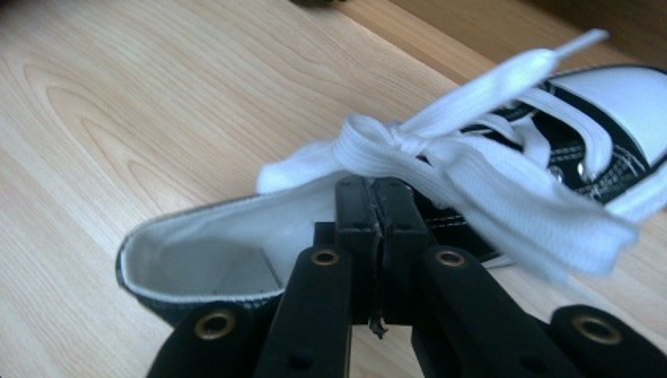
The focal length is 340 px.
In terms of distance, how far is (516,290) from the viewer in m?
0.185

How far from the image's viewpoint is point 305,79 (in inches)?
8.99

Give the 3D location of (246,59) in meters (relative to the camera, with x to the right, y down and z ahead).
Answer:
(-0.060, -0.090, 0.236)

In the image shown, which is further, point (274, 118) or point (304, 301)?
point (274, 118)

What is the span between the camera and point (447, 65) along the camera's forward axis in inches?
8.85

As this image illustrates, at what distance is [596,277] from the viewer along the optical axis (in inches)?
7.30

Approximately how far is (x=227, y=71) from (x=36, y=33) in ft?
0.501

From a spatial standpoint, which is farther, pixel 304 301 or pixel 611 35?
pixel 611 35

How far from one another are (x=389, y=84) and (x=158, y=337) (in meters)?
0.205

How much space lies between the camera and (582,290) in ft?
0.603

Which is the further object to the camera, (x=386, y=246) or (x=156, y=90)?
(x=156, y=90)

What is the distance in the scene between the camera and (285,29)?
0.242 m

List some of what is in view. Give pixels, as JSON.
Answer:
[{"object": "sneaker", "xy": [195, 255]}, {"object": "lace bow", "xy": [439, 148]}]

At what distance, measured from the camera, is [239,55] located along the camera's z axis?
23.7 cm

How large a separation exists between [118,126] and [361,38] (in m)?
0.175

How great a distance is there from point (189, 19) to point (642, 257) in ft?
1.073

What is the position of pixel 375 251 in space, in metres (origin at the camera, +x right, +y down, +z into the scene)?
(0.010, 0.015, 0.083)

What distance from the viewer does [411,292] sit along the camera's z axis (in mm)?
81
